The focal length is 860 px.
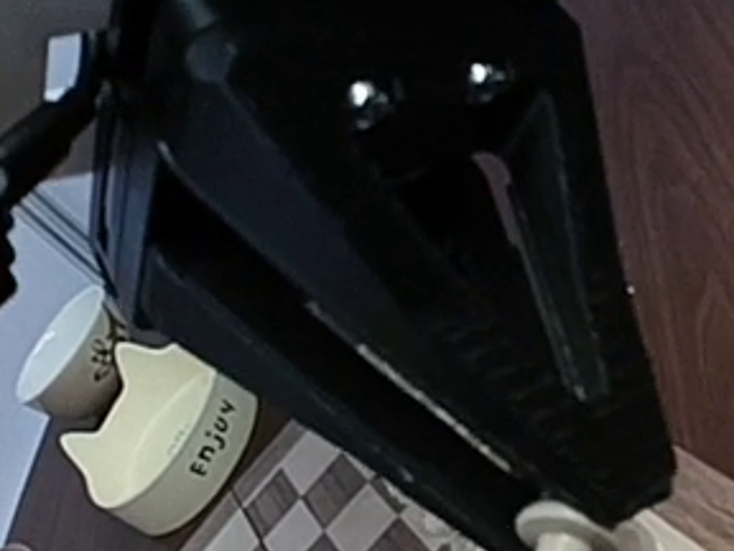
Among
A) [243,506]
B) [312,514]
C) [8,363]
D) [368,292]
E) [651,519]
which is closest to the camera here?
[368,292]

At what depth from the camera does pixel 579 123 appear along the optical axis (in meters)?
0.13

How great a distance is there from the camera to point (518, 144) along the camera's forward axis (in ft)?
0.43

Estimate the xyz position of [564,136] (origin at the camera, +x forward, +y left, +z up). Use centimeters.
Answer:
(12.6, -3.0, 2.1)

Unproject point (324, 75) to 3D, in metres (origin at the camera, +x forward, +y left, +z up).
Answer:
(0.111, 0.006, 0.026)

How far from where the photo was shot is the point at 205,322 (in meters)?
0.13

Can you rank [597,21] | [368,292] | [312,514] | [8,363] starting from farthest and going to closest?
[8,363] > [597,21] > [312,514] > [368,292]

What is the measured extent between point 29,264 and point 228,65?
871 millimetres

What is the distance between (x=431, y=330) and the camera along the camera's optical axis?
10.5 centimetres

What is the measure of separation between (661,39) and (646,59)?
21 millimetres

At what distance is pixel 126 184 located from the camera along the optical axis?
0.14 metres

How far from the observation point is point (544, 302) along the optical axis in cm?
12.2

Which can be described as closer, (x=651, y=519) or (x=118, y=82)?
(x=118, y=82)

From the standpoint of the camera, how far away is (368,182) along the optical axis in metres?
0.11

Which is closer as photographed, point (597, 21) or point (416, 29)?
point (416, 29)

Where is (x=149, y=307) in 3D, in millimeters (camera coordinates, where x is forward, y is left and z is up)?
(142, 37, -5)

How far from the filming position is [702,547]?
0.24 m

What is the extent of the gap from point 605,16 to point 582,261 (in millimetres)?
490

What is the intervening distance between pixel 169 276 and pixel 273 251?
0.03m

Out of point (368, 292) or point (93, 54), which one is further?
point (93, 54)

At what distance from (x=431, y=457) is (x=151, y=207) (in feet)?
0.18

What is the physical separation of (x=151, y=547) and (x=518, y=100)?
0.46m

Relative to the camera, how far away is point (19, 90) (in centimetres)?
12.2
